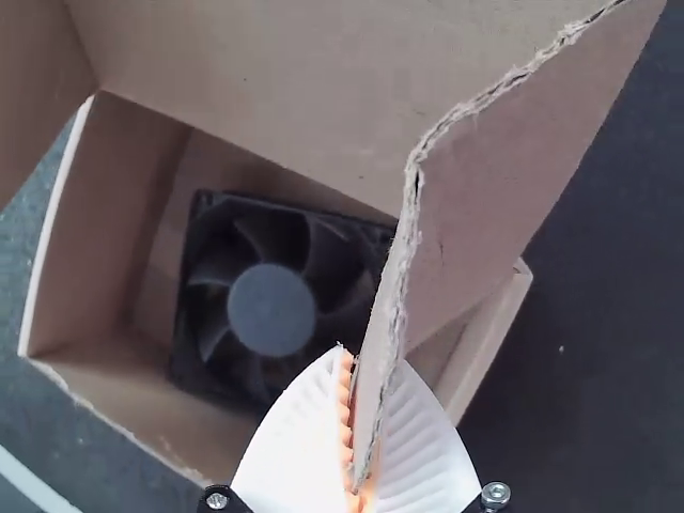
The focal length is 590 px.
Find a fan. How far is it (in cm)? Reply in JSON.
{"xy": [279, 278], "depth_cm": 25.0}
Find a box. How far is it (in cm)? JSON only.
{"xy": [302, 102], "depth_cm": 17.5}
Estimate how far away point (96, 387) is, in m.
0.232
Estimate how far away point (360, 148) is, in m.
0.178
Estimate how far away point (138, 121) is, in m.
0.242
